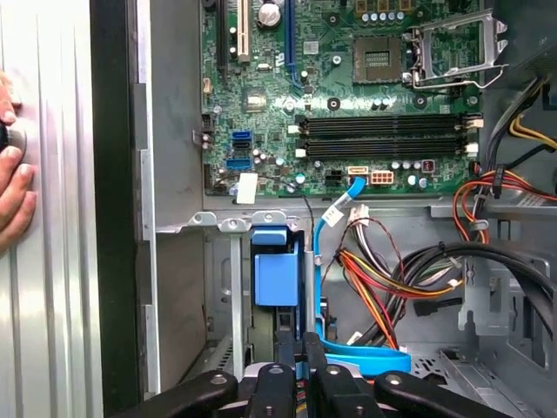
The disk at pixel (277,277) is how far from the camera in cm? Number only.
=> 17.4
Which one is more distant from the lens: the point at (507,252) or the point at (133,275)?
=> point at (507,252)
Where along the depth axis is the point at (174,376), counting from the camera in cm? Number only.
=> 23.4
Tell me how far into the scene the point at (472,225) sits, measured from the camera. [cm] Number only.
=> 28.0
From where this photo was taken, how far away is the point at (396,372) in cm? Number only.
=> 10.9
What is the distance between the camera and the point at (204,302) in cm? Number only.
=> 32.4
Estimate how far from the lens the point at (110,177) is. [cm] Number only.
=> 16.3
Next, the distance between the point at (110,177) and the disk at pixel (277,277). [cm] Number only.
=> 9.4
